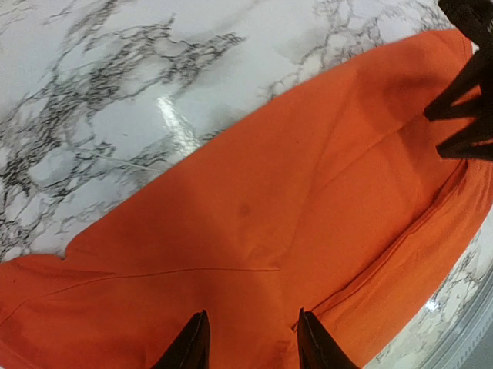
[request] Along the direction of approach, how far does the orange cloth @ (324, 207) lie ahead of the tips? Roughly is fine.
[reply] ~10 cm.
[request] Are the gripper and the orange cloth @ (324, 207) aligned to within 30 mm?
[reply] No.
